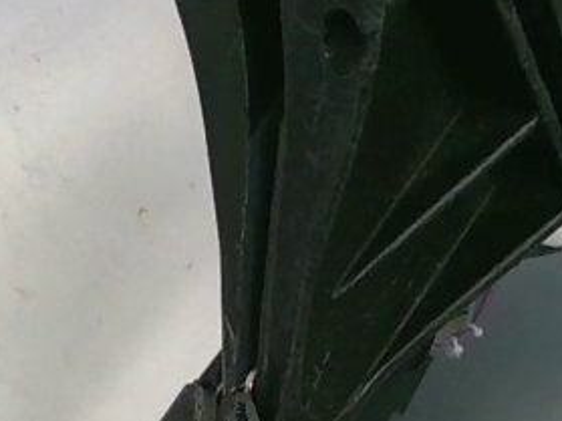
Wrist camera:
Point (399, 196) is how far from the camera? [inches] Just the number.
5.7
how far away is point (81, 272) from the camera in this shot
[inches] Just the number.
19.4
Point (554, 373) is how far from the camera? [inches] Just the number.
30.9
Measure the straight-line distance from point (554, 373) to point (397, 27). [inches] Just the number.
28.5
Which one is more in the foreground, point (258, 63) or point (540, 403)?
point (258, 63)
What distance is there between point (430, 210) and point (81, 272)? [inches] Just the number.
15.0
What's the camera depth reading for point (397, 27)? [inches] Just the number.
5.2
